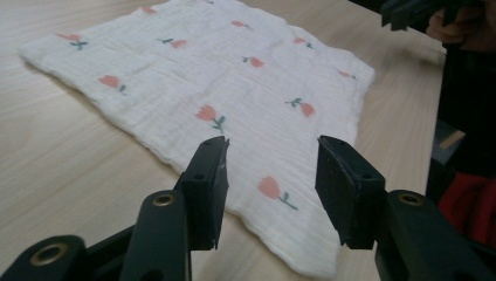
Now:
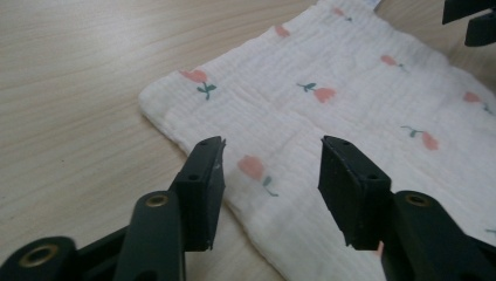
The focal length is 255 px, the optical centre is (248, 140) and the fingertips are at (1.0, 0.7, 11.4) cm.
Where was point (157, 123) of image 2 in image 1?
[35, 63]
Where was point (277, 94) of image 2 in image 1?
[139, 44]
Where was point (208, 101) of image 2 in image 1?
[81, 50]
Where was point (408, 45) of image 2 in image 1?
[257, 14]
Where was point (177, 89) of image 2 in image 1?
[53, 44]
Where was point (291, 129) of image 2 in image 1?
[147, 62]
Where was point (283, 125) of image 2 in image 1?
[141, 61]
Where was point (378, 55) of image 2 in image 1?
[229, 21]
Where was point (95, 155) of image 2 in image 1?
out of view
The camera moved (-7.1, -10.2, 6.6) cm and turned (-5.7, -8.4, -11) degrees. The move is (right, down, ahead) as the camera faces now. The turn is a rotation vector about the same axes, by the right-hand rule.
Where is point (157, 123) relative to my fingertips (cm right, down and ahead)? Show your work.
Same point in image 1: (35, 63)
Lens distortion: small
With the camera's turn undone = (35, 63) rotated by (5.7, 8.4, 11) degrees = (104, 10)
Disparity in y = 10 - 123 = -113 px
Pixels from centre = 10 - 140 = -130 px
Depth = (focal length × move down - pixels from centre × move ahead) / disparity = (255 × (-10.2) - (-130) × 6.6) / (-113) = (-2601 - (-858)) / (-113) = -1743 / (-113) = 15.4 cm
Right of the camera = (x - centre x) × depth / focal length = (157 - 248) × 15.4 / 255 = -5.5 cm
Down from the camera = (y - centre y) × depth / focal length = (123 - 140) × 15.4 / 255 = -1.0 cm
Offset = (right, down, depth) - fingertips = (-5.5, -1.0, 15.4) - (1.0, 0.7, 11.4) = (-6.5, -1.7, 4.0) cm
If I closed now, would that point be between the fingertips? no
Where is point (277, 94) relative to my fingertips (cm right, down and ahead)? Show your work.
Same point in image 1: (139, 44)
Lens distortion: small
With the camera's turn undone = (139, 44) rotated by (5.7, 8.4, 11) degrees = (199, 3)
Disparity in y = 3 - 94 = -91 px
Pixels from centre = 3 - 140 = -137 px
Depth = (focal length × move down - pixels from centre × move ahead) / disparity = (255 × (-10.2) - (-137) × 6.6) / (-91) = (-2601 - (-904.2)) / (-91) = -1696.8 / (-91) = 18.6 cm
Right of the camera = (x - centre x) × depth / focal length = (277 - 248) × 18.6 / 255 = 2.1 cm
Down from the camera = (y - centre y) × depth / focal length = (94 - 140) × 18.6 / 255 = -3.4 cm
Offset = (right, down, depth) - fingertips = (2.1, -3.4, 18.6) - (1.0, 0.7, 11.4) = (1.1, -4.1, 7.2) cm
If I closed now, would that point be between the fingertips? no
